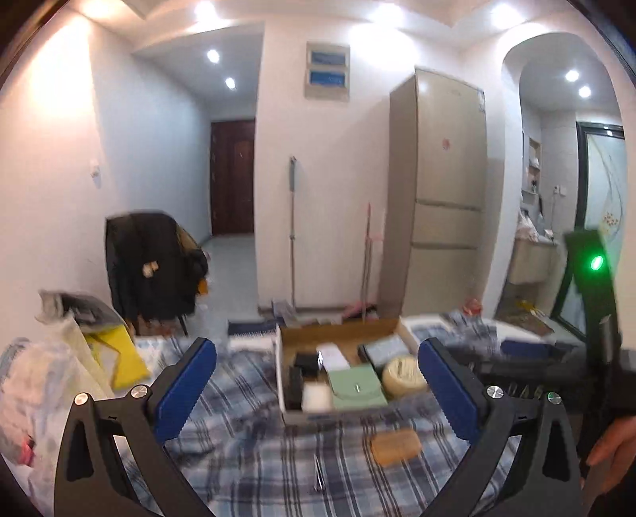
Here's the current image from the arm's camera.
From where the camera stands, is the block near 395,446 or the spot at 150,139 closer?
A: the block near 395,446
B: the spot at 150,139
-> A
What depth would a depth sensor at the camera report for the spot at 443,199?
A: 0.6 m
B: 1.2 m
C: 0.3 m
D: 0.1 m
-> B
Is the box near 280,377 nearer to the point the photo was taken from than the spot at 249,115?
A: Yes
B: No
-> A
